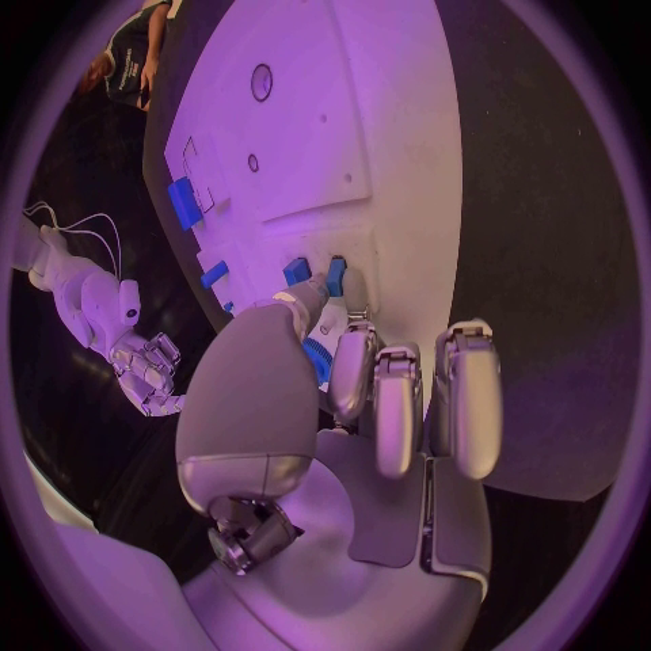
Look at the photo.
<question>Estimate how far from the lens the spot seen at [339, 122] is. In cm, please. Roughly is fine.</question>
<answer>approximately 8 centimeters</answer>
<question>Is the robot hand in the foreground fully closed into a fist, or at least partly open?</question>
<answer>It is at least partly open, with its fingers apart from the thumb.</answer>
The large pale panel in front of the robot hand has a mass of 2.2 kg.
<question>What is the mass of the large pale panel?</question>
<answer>The large pale panel has a mass of 2.2 kg.</answer>
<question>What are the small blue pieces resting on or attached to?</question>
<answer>Most of the blue pieces are on the large pale panel in front of the robot hand.</answer>
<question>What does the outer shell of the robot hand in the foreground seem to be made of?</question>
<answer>It seems to be made of smooth, hard plastic or metal.</answer>
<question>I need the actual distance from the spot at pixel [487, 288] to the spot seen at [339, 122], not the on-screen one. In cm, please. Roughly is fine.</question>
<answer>approximately 12 centimeters</answer>
